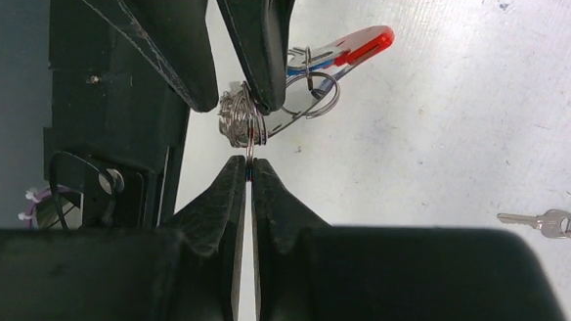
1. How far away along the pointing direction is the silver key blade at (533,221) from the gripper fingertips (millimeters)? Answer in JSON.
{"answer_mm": 53}
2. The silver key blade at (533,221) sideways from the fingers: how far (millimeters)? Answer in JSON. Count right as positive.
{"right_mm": 227}
